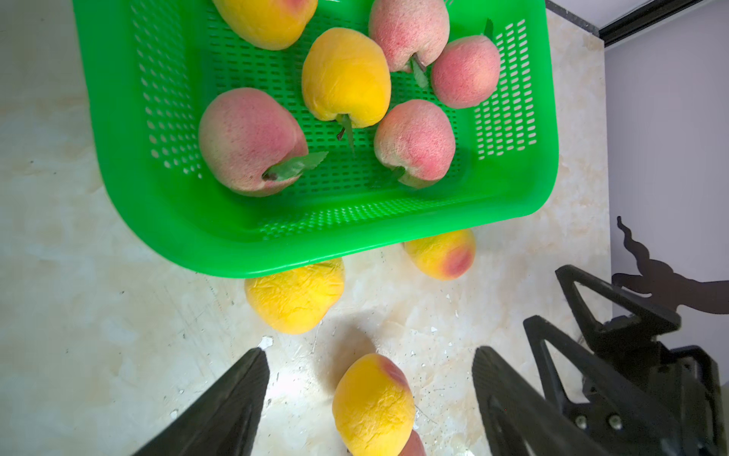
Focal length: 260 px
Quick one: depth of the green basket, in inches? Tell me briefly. Looks like 6.3 inches.
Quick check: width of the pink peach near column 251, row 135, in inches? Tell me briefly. Maybe 2.5 inches.
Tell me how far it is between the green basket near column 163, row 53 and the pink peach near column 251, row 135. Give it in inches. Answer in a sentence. It's about 2.9 inches.
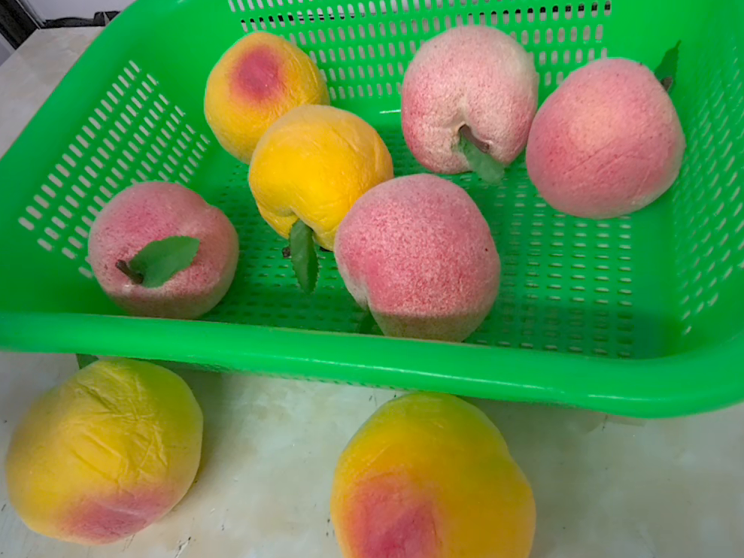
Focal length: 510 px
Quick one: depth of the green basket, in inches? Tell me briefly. Looks like 9.9 inches.
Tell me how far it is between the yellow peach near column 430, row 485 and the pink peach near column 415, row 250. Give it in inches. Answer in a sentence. It's about 3.7 inches.
